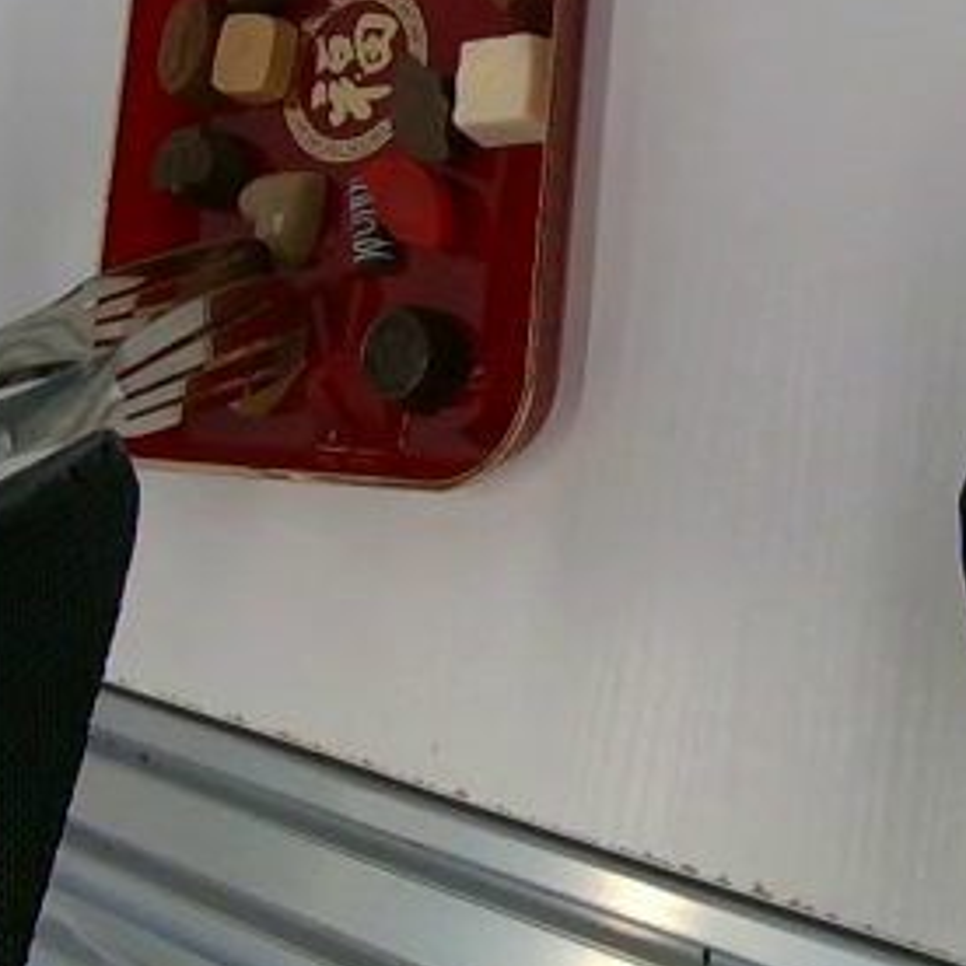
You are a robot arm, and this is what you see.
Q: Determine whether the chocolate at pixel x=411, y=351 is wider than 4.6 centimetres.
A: no
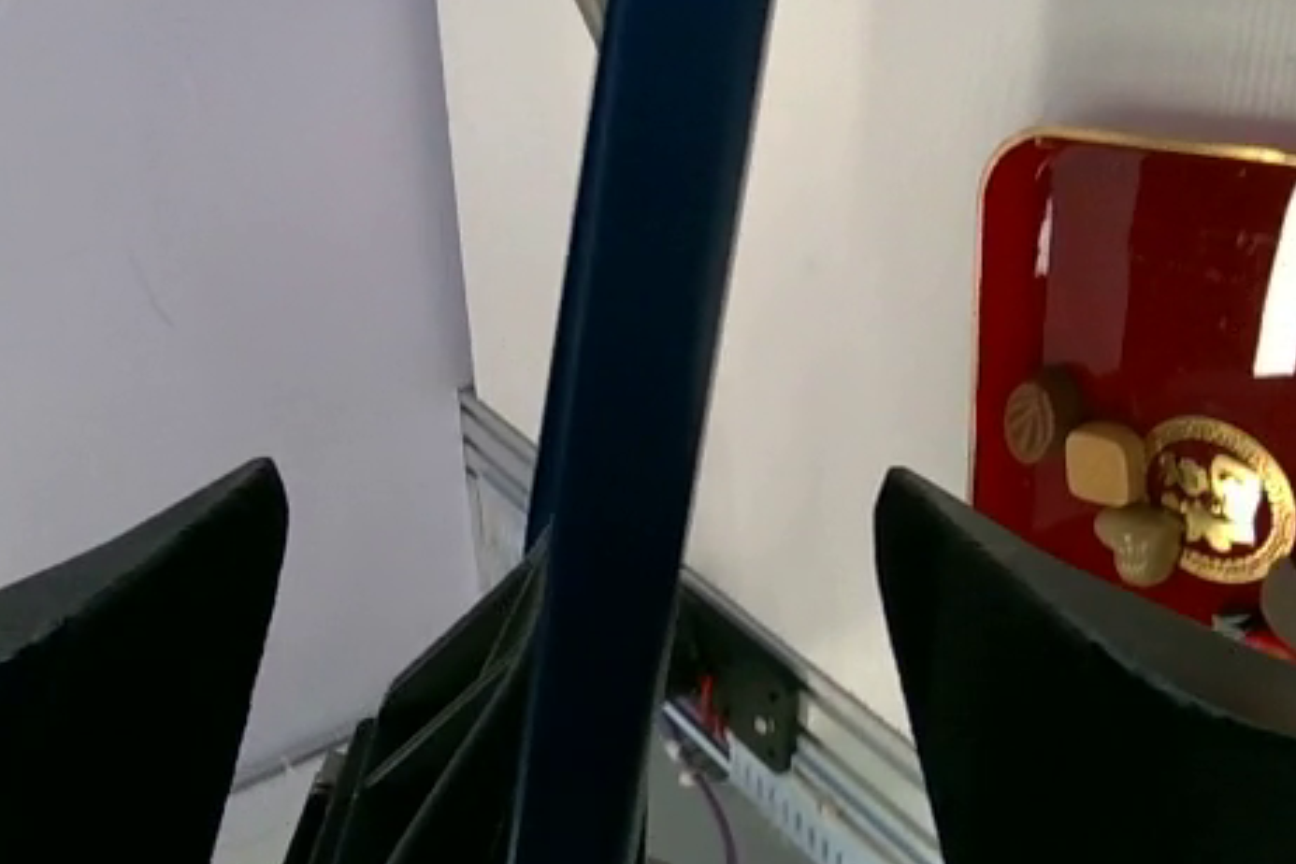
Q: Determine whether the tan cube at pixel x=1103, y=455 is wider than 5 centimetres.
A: no
